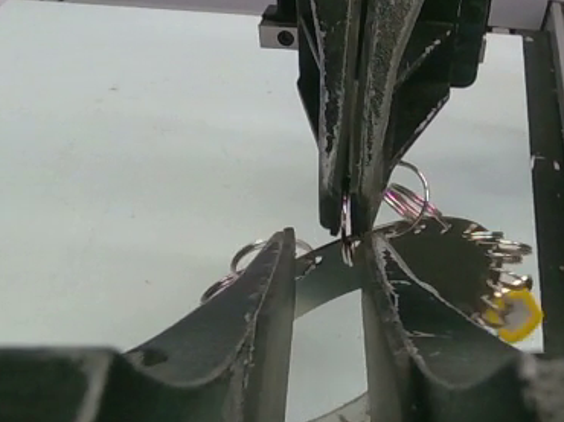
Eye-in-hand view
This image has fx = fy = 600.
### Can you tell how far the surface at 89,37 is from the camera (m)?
0.774 metres

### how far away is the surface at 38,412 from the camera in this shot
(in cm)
3.5 centimetres

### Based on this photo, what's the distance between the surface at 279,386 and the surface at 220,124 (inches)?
21.8 inches

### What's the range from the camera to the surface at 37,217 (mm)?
584 millimetres

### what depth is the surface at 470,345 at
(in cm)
8.0 centimetres

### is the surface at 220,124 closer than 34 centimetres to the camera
no

